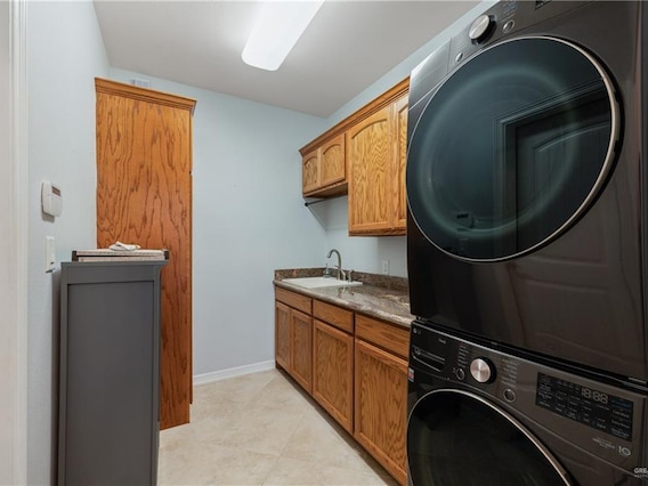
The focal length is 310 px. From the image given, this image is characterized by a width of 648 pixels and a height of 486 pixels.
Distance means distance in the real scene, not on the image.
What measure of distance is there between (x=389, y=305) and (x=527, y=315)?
104cm

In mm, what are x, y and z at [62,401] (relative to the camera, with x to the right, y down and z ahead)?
(-968, 586, 1176)

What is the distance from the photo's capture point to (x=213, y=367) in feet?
9.06

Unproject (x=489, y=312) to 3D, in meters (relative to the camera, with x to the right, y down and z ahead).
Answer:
(0.40, 0.17, 0.73)

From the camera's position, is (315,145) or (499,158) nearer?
(499,158)

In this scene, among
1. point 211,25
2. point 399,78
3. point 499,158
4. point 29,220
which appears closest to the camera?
point 499,158

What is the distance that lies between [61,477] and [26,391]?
579 mm

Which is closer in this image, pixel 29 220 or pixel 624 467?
pixel 624 467

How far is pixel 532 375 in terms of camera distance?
650 mm

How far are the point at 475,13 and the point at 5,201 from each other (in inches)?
89.3

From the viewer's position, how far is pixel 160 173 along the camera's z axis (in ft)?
6.60

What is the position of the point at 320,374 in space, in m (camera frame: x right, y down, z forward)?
(-0.02, 0.93, 2.16)

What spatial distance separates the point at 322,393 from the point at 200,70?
259 centimetres

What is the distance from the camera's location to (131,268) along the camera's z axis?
131 centimetres

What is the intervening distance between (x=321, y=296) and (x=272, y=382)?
3.72 ft

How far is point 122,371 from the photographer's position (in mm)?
1273

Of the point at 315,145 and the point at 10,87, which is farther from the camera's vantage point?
the point at 315,145

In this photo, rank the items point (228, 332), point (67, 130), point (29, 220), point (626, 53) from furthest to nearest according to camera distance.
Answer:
point (228, 332) → point (67, 130) → point (29, 220) → point (626, 53)

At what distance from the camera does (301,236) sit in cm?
319

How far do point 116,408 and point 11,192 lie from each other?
909 millimetres

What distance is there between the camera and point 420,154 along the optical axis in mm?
962

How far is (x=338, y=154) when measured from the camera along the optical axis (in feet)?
8.28

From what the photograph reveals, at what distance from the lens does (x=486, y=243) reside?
74 cm
